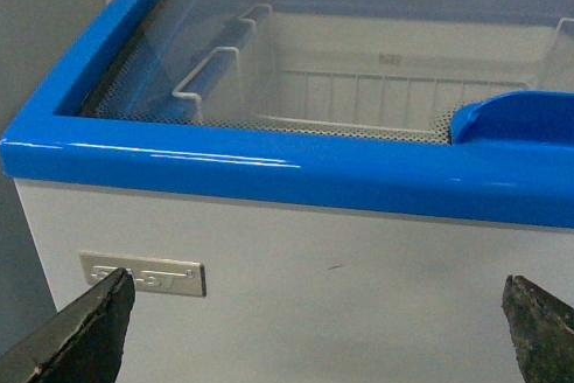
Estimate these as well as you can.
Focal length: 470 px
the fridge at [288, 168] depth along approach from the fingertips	11.3 centimeters
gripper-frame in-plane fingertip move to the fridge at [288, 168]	0.3 centimeters to the left, then 2.9 centimeters down
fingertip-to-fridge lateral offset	0.3 centimeters to the left
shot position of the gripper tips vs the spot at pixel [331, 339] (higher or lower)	higher
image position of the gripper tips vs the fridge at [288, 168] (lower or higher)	lower
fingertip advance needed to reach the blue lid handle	13.2 centimeters
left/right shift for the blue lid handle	12.2 centimeters to the right
